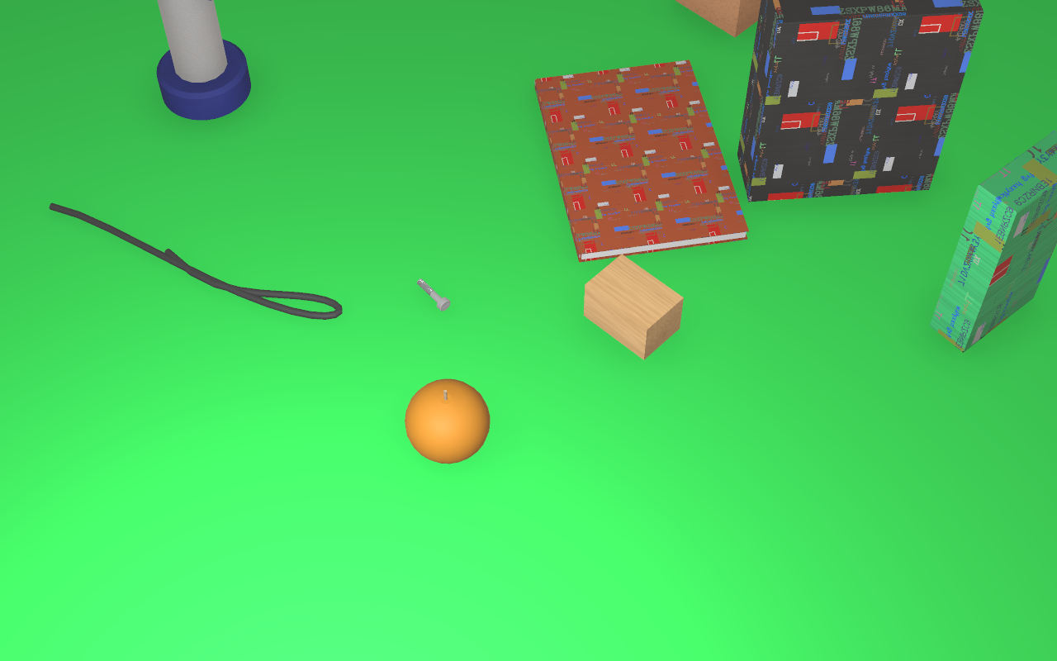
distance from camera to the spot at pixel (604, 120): 1.40 m.
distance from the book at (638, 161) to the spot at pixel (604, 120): 0.06 m.
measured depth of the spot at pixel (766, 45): 1.23 m.
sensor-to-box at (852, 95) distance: 1.25 m.
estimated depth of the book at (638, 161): 1.36 m.
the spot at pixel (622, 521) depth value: 1.15 m.
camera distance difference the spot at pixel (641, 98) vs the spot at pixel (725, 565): 0.28 m.
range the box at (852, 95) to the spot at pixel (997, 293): 0.20 m.
